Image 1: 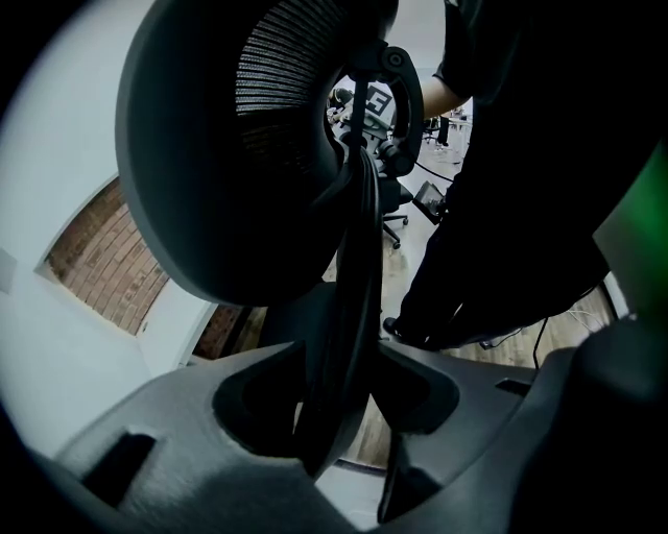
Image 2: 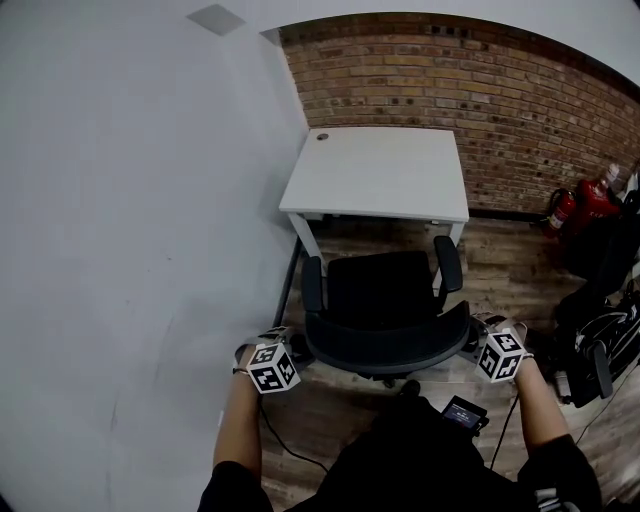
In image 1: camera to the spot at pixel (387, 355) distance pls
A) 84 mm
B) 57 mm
A
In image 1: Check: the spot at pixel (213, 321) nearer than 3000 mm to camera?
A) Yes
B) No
A
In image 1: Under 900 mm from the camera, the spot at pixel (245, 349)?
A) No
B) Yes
A
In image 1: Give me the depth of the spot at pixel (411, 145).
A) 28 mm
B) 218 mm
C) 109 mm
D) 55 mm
B
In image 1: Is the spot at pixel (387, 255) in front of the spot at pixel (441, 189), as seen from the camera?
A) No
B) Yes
B
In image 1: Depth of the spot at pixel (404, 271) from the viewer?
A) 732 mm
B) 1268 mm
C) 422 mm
B
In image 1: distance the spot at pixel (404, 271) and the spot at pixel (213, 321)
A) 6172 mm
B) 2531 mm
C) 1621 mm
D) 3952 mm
C
